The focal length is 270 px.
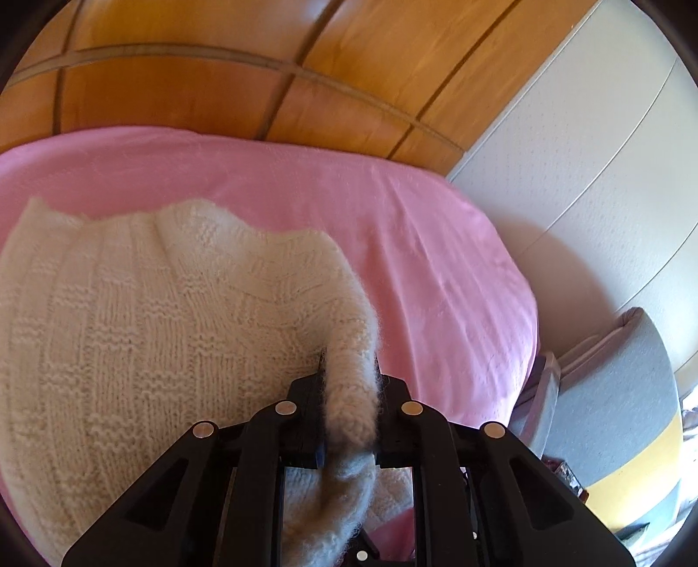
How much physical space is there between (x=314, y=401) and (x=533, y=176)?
3.280 ft

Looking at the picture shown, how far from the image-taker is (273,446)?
0.061 metres

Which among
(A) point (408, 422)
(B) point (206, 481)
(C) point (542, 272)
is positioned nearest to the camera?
(B) point (206, 481)

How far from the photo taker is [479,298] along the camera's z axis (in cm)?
43.2

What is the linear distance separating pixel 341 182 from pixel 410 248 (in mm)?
159

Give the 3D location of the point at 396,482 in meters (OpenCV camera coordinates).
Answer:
(0.036, 0.146, 0.164)

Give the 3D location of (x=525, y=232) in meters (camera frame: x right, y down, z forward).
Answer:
(0.629, -0.206, 0.796)

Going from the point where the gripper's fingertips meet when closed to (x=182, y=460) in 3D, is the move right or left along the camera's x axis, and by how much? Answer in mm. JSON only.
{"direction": "left", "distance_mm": 44}

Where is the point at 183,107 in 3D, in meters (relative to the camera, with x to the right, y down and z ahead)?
(-0.267, -0.293, 0.295)

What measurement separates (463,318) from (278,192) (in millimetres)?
308

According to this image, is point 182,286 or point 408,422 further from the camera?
point 182,286

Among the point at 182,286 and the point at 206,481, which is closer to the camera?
the point at 206,481

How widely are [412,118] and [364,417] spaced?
742mm

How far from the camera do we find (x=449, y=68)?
0.472 meters

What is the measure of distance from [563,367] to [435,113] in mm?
807

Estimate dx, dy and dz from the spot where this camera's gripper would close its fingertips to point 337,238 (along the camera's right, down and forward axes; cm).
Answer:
(-1.4, -9.7, 19.2)

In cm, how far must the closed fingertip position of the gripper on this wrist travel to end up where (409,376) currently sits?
13.8

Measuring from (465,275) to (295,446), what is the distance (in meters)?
0.456

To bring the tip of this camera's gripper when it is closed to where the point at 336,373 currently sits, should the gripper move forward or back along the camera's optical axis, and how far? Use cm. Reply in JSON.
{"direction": "back", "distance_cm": 4.5}

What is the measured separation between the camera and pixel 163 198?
221 mm

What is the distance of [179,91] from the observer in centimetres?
26.6

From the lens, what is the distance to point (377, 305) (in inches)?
11.21

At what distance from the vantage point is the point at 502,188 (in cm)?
81.6

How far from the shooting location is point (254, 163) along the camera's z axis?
335 mm

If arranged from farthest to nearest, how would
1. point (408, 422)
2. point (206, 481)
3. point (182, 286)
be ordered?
point (182, 286) → point (408, 422) → point (206, 481)

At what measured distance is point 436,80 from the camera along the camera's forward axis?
0.500 metres

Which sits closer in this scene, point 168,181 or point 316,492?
point 316,492
